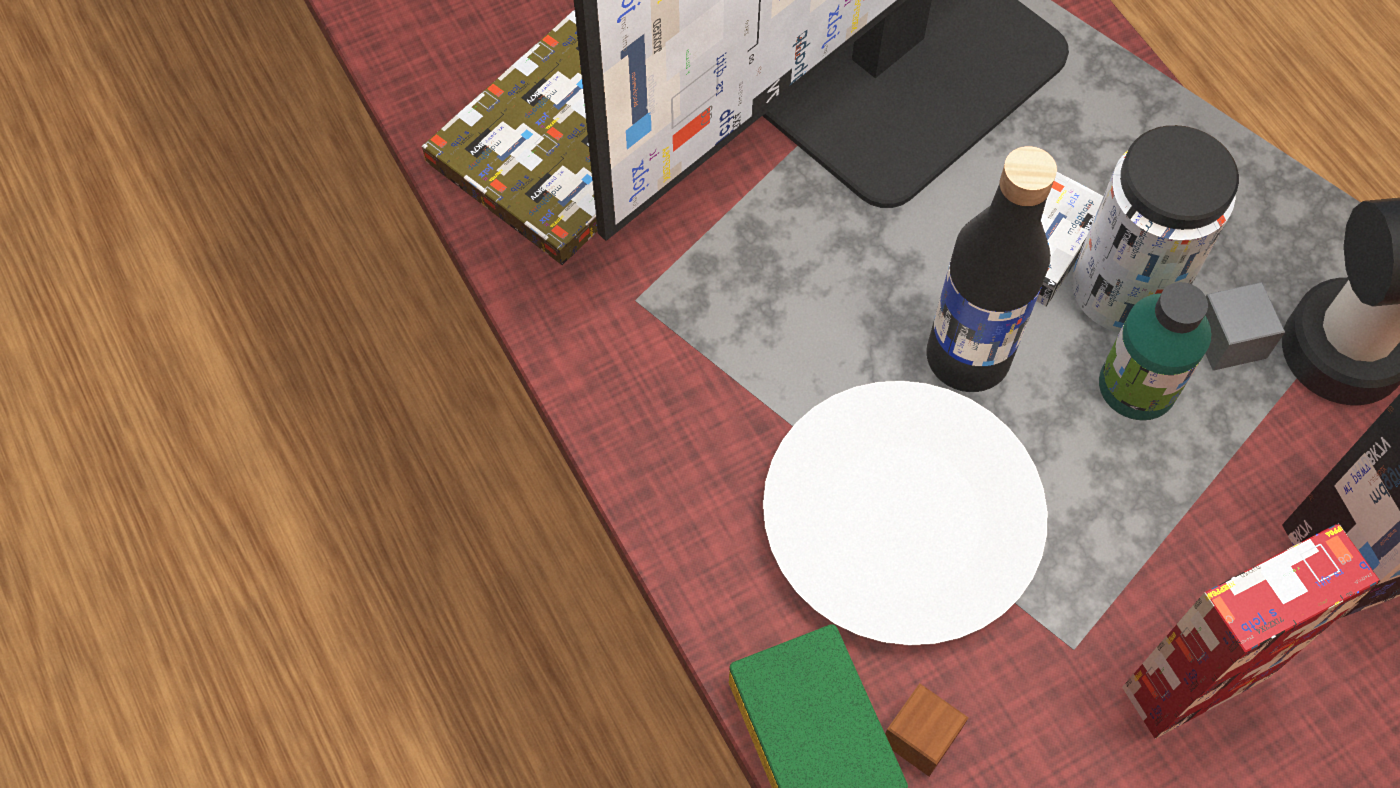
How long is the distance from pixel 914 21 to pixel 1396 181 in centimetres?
107.4

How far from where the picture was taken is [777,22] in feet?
3.320

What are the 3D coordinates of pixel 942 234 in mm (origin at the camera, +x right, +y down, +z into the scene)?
(177, -117, 1169)

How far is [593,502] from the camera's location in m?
1.085

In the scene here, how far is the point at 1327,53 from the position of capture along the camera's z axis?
2.090 meters

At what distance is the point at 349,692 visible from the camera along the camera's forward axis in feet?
5.615

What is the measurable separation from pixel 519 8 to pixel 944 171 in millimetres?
360

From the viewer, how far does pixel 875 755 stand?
0.964m

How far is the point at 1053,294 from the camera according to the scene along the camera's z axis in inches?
44.83

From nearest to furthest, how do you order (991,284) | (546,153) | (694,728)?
(991,284) → (546,153) → (694,728)

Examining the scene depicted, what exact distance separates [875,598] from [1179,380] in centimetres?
24.7

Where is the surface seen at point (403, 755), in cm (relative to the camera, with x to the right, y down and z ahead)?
(-31.2, 38.0, 168.2)

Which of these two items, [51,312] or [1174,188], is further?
[51,312]

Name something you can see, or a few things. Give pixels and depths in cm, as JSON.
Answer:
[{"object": "box", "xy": [1248, 629], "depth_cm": 84.5}, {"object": "plate", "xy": [905, 512], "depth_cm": 106.8}]

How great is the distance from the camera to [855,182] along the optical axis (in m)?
1.177

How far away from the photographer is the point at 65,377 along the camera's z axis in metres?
1.877

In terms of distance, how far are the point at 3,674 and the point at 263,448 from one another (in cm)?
36.4

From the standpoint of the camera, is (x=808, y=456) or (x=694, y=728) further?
(x=694, y=728)
